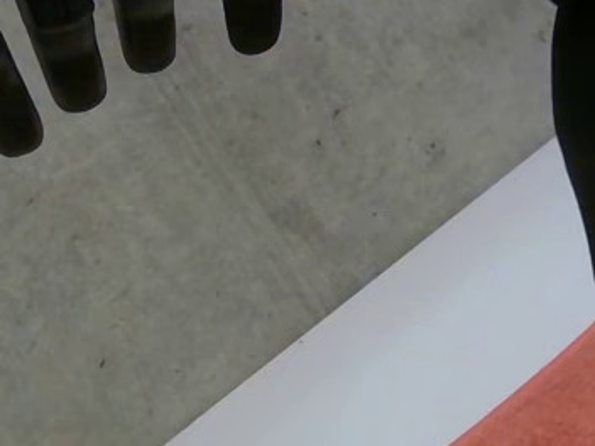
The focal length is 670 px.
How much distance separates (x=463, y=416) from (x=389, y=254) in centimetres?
38.3

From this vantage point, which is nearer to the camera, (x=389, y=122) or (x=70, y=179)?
(x=70, y=179)

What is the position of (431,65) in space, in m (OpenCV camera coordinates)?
(0.148, -0.173, 0.760)

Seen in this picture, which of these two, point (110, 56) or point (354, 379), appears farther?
point (110, 56)

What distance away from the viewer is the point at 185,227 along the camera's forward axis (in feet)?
2.143

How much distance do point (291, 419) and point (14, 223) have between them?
1.032 ft

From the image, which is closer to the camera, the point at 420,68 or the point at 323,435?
the point at 323,435

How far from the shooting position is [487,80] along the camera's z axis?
784 mm

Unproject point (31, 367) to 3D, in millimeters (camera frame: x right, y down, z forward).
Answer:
(-246, 133, 593)

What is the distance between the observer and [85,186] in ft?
2.047

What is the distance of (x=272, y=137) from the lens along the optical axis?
0.691 meters

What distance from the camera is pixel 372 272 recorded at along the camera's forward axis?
0.717 metres

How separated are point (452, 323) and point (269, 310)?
0.247m

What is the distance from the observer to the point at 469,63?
0.778 meters

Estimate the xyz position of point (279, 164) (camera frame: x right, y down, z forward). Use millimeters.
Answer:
(-19, -59, 691)

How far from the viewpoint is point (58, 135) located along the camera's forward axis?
620 millimetres

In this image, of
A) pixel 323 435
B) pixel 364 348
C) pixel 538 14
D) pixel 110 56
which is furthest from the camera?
pixel 538 14

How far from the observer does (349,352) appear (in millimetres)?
546

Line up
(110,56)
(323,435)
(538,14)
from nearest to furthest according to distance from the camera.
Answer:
1. (323,435)
2. (110,56)
3. (538,14)

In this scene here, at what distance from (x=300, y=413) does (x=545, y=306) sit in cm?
19.2

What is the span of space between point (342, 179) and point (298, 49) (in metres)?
0.141

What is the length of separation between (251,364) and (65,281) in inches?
7.85

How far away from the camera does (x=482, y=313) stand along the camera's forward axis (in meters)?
0.457
